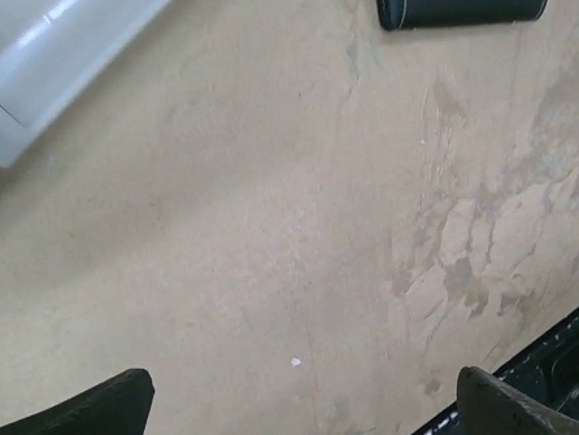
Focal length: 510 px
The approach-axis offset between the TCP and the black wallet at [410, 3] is 19 centimetres.
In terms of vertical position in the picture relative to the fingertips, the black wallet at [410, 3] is further up.
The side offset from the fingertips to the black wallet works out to 5 centimetres right.
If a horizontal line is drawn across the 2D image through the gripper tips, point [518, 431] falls below it.
